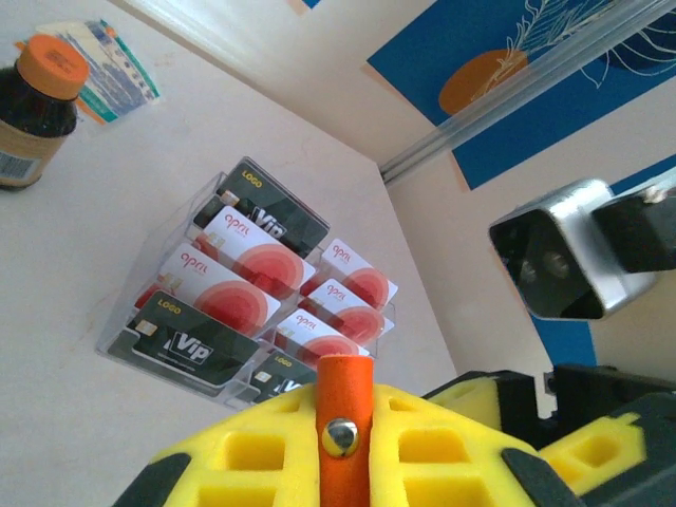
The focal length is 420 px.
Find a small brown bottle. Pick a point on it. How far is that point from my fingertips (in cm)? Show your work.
Where the fingertips would meet: at (345, 407), depth ≈ 9.4 cm
Small brown bottle: at (40, 89), depth ≈ 21.3 cm
Ahead = object depth − fingertip depth = 21.3 − 9.4 = 11.9 cm
Right of the fingertips ≈ -15.6 cm
Down from the fingertips ≈ -12.0 cm
Total distance = √(ahead² + right² + down²) = √(11.9² + (-15.6)² + (-12.0)²) = 23.0 cm
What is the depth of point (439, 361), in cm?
64.0
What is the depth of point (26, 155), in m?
0.238
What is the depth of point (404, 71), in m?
0.658
